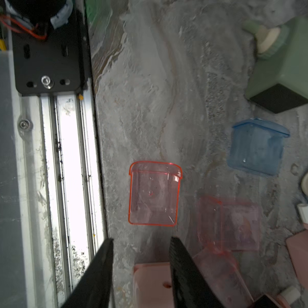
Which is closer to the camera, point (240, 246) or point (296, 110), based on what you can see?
point (240, 246)

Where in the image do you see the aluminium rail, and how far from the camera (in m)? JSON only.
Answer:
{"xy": [64, 159], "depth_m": 0.189}

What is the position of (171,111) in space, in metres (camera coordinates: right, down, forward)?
(0.021, -0.049, 0.213)

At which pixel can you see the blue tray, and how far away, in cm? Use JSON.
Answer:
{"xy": [257, 146], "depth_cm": 20.7}

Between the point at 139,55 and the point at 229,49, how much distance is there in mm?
120

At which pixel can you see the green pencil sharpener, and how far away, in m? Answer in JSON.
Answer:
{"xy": [294, 59], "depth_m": 0.182}

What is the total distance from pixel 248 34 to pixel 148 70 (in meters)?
0.147

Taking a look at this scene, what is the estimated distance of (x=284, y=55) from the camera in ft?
0.600

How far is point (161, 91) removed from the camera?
0.694 feet

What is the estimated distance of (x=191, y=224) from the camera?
8.39 inches

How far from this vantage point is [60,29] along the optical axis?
18.1 cm

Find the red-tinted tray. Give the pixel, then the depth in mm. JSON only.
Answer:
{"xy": [154, 193], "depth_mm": 206}

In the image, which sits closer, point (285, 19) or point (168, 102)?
point (168, 102)

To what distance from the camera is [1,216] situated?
173 millimetres

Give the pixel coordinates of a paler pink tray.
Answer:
(229, 222)

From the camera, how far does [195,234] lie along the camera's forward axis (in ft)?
0.702

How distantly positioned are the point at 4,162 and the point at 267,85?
0.296 meters

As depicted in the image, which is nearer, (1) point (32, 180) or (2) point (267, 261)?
(1) point (32, 180)

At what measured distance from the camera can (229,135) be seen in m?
0.227

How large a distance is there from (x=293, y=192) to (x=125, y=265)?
0.230 metres

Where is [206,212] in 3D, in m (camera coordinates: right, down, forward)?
(0.064, 0.066, 0.216)

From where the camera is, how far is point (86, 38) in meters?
0.196
